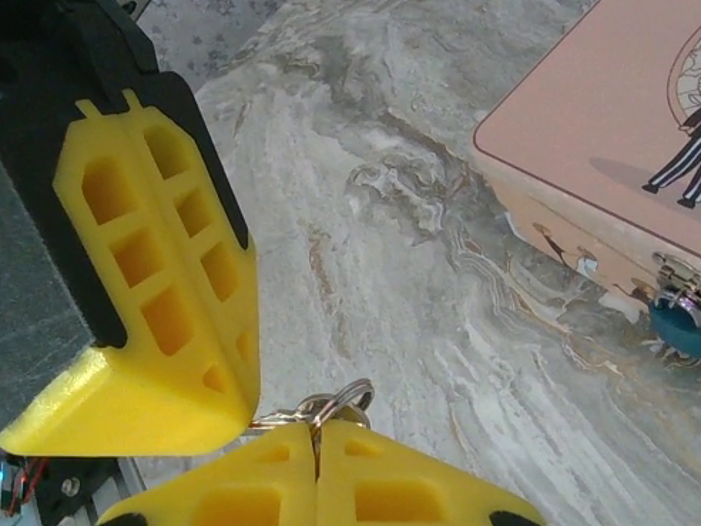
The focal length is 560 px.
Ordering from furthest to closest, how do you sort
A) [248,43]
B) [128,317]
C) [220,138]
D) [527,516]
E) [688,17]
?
[248,43] > [220,138] > [688,17] > [128,317] > [527,516]

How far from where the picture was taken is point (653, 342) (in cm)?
29.0

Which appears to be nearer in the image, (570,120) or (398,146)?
(570,120)

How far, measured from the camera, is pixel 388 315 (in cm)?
36.9

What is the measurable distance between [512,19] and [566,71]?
0.645ft

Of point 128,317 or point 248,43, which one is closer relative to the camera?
point 128,317

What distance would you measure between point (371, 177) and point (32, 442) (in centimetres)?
37.5

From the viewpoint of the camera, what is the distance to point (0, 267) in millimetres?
77

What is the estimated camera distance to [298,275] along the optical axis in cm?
42.4

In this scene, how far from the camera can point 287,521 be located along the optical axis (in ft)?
0.211

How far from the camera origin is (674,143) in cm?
24.4

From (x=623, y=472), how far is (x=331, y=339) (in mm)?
184

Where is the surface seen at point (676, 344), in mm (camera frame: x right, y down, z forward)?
(150, 37, 268)

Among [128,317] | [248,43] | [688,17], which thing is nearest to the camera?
[128,317]

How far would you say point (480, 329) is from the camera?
335mm

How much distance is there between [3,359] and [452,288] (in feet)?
0.986

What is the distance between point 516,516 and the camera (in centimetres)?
6.5

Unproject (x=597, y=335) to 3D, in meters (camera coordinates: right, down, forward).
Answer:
(0.130, 0.038, 0.304)

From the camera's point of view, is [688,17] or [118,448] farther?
[688,17]

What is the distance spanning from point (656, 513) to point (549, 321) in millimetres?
103

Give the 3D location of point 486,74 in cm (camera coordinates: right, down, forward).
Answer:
(10.7, -14.8, 43.9)

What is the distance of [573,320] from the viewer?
31.4 cm

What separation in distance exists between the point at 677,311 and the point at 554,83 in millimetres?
126
